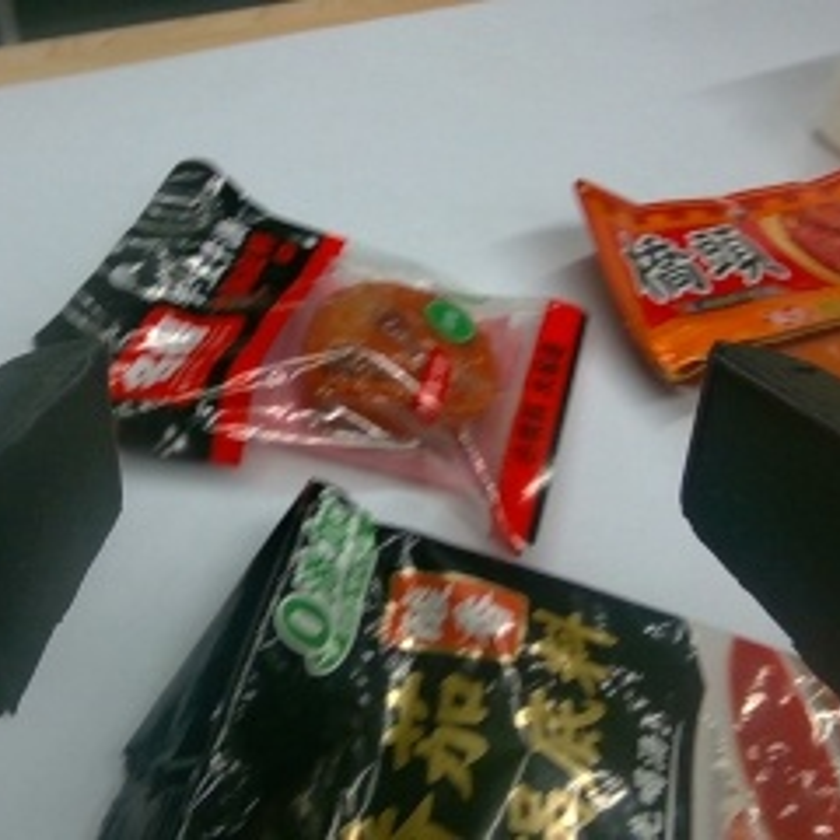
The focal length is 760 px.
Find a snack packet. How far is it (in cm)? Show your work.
Pixel: (292, 341)
Edge pixels: (93, 277), (550, 453)
Size in the image = √((550 - 93)² + (453 - 277)²) = 490 px
Actual size ≈ 15.0 cm
Distance from the camera = focal length × actual size / size in the image = 760 × 15.0 / 490 = 23.3 cm
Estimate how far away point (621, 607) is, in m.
0.173
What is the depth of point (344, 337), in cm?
22.7
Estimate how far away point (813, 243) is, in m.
0.301
